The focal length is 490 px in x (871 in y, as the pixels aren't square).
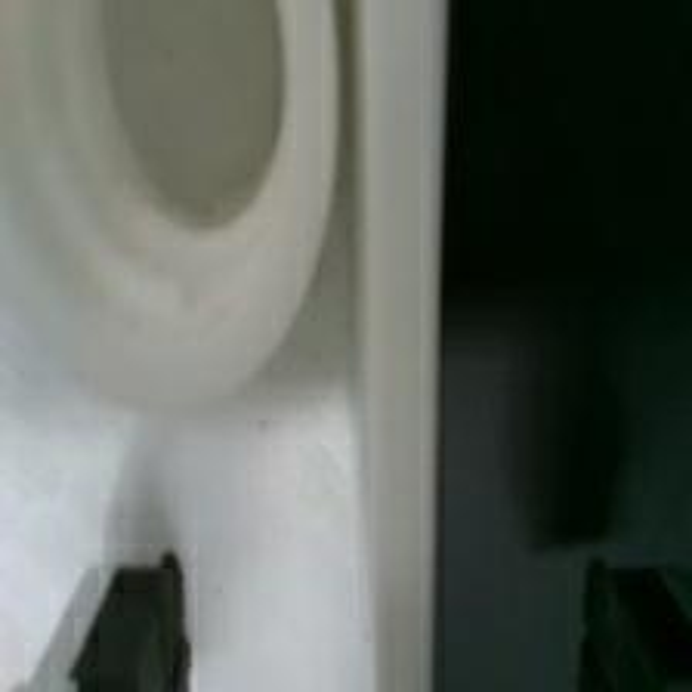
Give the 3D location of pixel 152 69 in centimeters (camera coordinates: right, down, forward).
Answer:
(-3.1, -2.4, 7.7)

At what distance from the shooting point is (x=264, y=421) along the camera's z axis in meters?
0.091

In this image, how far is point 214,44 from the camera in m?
0.077

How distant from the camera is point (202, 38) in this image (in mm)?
77

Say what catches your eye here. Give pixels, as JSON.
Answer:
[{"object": "pale upright wall", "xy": [393, 341]}, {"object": "dark tabletop", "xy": [573, 279]}]

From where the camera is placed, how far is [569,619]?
4.18 inches

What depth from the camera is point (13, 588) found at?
3.79 inches

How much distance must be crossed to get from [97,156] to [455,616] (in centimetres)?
8.4

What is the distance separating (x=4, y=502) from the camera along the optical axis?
92 mm

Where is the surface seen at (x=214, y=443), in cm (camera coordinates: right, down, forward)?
(-2.6, 1.1, 9.1)

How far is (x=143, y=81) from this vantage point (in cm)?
7.7

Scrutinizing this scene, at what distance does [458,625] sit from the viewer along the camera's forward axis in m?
0.105
